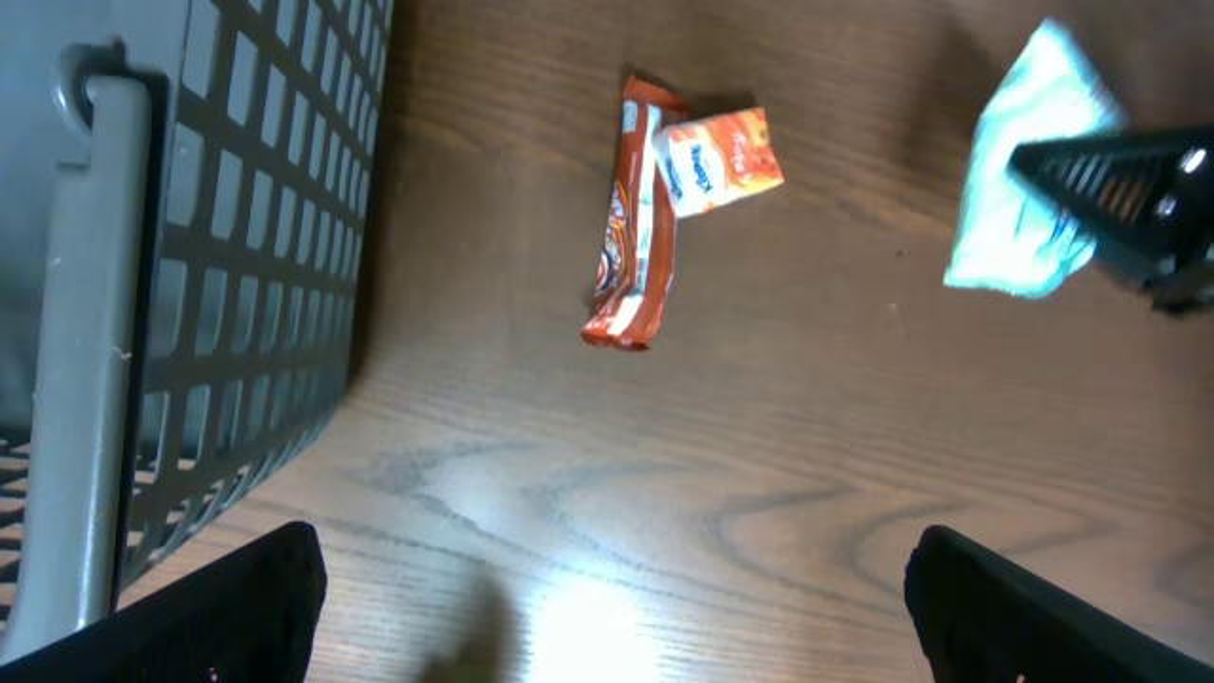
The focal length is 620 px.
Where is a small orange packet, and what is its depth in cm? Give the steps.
Pixel: (638, 243)
Edge pixels: (618, 348), (665, 89)
Span in pixels = √((665 − 618)² + (348 − 89)²) = 263 px
True span ≈ 16.8 cm
Depth = focal length × true span / span in pixels = 620 × 16.8 / 263 = 39.6 cm
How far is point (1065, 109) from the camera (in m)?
0.28
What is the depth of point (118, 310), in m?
0.13
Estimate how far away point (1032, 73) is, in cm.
28.8
